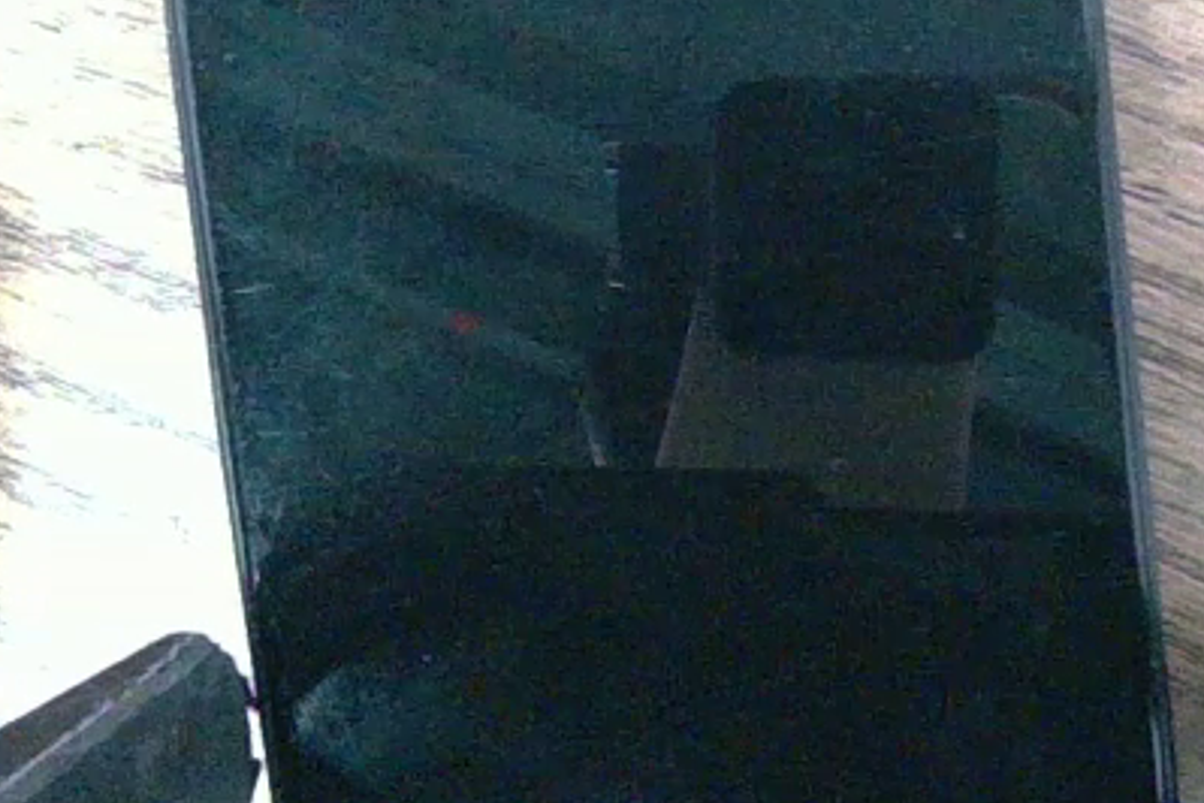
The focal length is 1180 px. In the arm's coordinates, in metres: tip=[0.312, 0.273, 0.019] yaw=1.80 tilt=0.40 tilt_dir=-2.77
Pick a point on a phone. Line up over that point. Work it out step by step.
Phone: at (650, 158)
Spot straight below the gripper: (740, 711)
Offset right in the image ~ -0.007 m
Offset up in the image ~ 0.045 m
Image right, in the arm's axes = (cos(yaw), sin(yaw)) = (cos(1.80), sin(1.80)) = (-0.227, 0.974)
Image up, in the arm's axes = (-sin(yaw), cos(yaw)) = (-0.974, -0.227)
Move = offset right * image right + offset up * image up = -0.007 * (-0.227, 0.974) + 0.045 * (-0.974, -0.227) = (-0.042, -0.017) m
Goal = tip + move = (0.312, 0.273) + (-0.042, -0.017) = (0.270, 0.256) m
Distance to move = sqrt((-0.042)**2 + (-0.017)**2) = 0.045 m
Lined up to begin with (within 0.02 m)? 0.045 >= 0.02, so no
